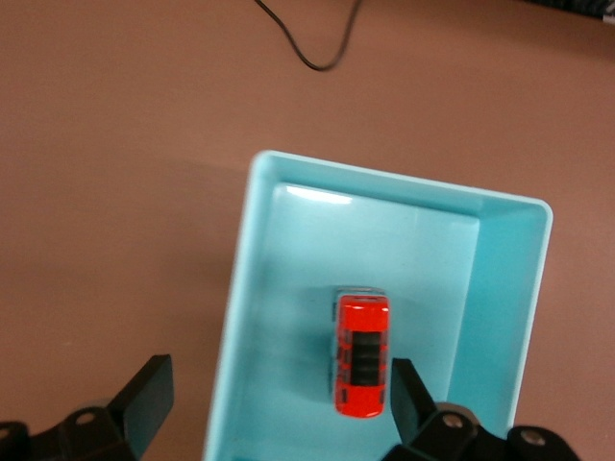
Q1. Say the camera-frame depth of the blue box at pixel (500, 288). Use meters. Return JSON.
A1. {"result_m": 0.337}

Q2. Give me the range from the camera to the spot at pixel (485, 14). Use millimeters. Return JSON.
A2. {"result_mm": 392}

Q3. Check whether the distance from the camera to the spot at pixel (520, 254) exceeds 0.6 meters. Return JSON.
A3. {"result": false}

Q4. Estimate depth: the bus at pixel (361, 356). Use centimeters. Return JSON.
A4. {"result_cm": 33.3}

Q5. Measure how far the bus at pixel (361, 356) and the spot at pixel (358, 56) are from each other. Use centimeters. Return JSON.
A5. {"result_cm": 30.3}

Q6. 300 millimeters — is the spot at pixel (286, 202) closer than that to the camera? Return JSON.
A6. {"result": false}

